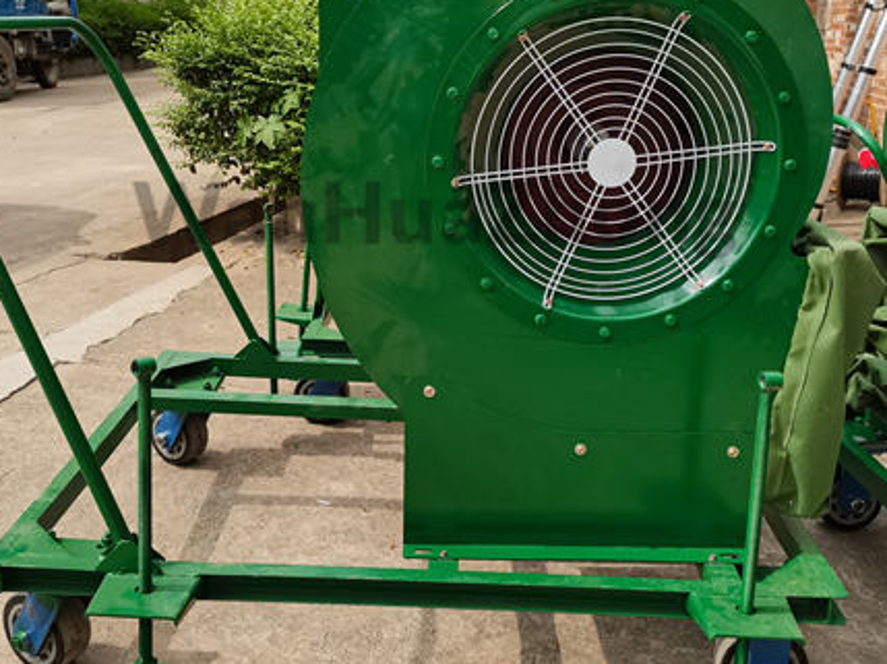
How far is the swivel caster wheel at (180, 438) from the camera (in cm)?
242.2
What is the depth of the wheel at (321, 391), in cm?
270.0
